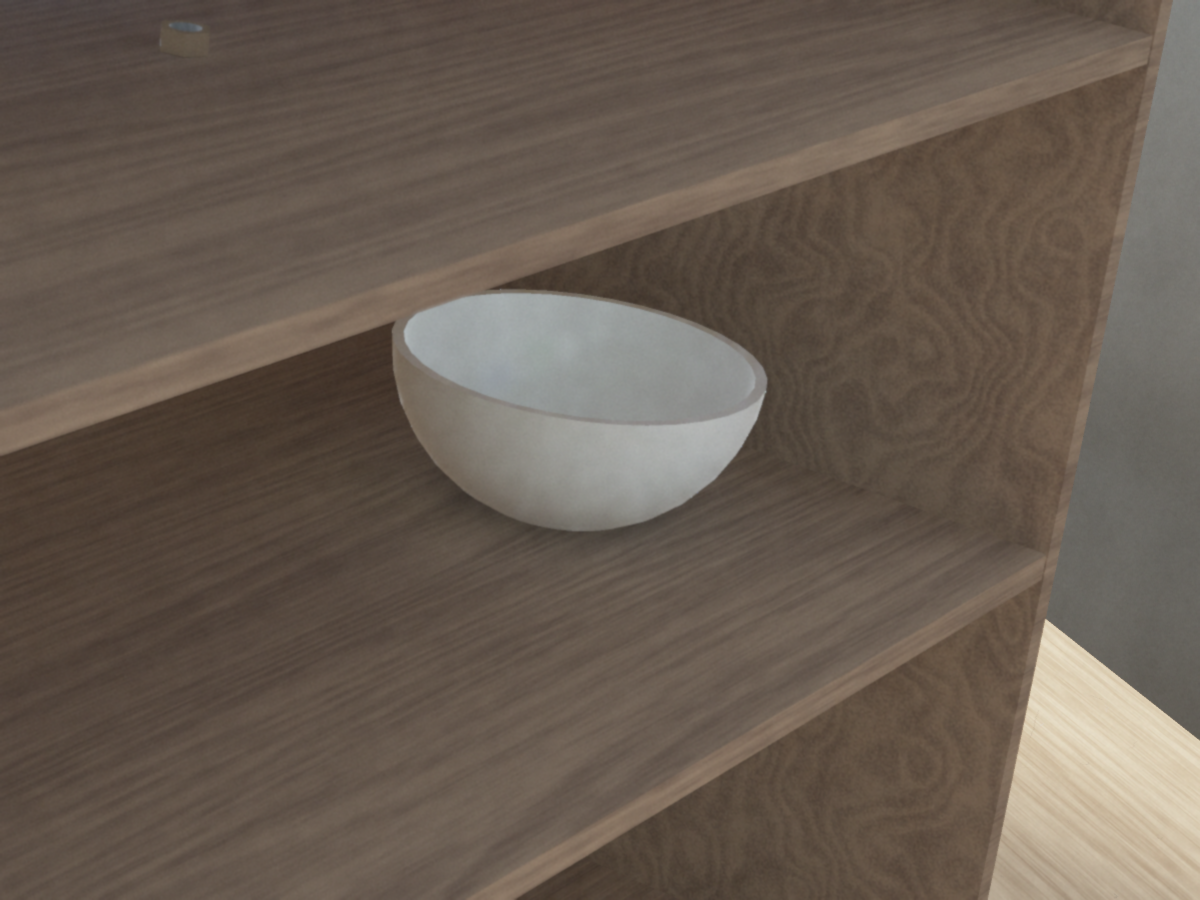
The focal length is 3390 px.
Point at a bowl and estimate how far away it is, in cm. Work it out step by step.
Location: (580, 379)
Endpoints: (397, 384), (744, 439)
Size in pixels = sqrt((744 - 397)**2 + (439 - 384)**2) = 351 px
Actual size ~ 8.6 cm
Depth = focal length * actual size / size in pixels = 3390 * 8.6 / 351 = 83.1 cm
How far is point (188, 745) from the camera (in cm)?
70.6
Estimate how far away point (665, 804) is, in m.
0.725
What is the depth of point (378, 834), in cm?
68.1
